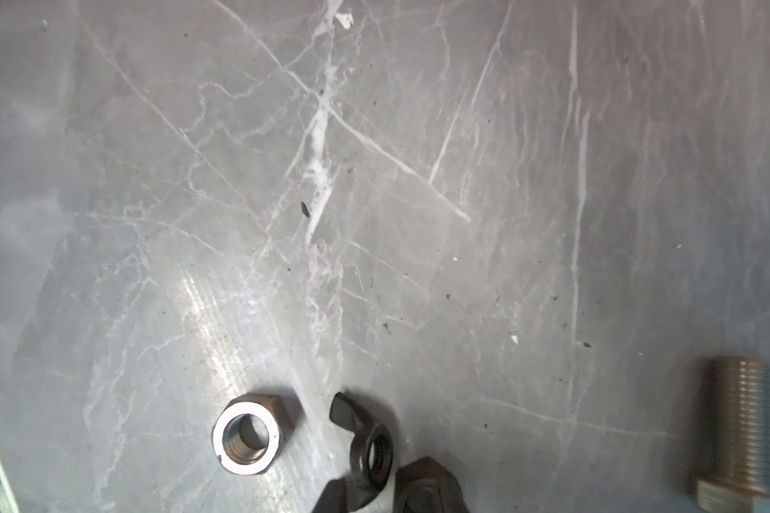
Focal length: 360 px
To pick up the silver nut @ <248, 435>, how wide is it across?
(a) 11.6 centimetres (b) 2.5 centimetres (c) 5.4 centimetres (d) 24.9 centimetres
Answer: b
